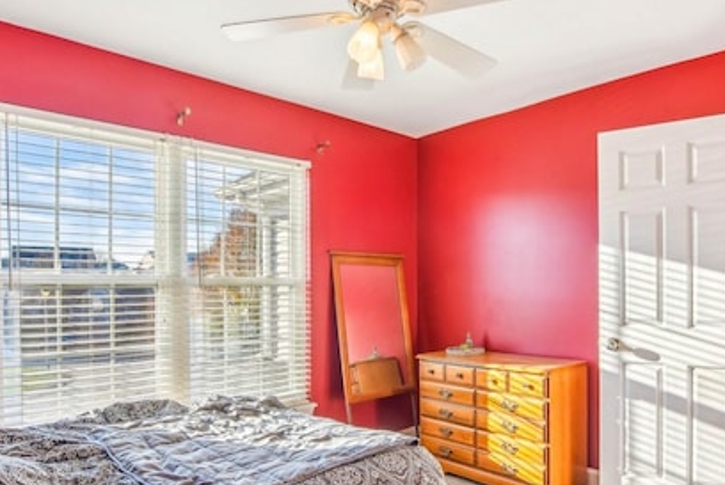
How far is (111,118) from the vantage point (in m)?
2.97

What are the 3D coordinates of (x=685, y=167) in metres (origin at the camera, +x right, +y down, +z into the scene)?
(1.65, -0.38, 2.51)

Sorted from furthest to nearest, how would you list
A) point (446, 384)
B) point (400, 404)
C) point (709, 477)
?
1. point (400, 404)
2. point (446, 384)
3. point (709, 477)

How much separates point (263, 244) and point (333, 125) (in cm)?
102

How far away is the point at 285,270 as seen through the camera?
3563 millimetres

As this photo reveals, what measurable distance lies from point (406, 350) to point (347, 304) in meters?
0.64

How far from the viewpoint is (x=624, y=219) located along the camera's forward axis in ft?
8.94

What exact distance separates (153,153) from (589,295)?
266 centimetres

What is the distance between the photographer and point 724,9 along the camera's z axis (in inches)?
88.0

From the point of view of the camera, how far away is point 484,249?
3.78 metres

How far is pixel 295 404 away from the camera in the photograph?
3448mm

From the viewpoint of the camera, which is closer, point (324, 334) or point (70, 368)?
point (70, 368)

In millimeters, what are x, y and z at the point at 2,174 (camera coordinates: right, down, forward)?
(-1609, -288, 2669)

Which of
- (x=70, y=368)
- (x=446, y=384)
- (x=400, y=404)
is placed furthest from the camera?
(x=400, y=404)

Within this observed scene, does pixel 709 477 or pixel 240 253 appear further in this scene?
pixel 240 253

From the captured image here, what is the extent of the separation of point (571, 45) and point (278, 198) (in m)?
1.99

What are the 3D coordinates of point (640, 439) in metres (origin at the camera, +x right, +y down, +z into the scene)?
(1.51, 1.07, 2.57)

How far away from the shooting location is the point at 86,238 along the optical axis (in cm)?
285

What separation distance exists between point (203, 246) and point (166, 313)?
0.44 m

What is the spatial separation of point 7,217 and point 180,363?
1.06m

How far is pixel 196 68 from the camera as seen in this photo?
3.18 metres

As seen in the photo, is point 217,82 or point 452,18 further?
point 217,82

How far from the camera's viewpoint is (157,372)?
3.01 meters
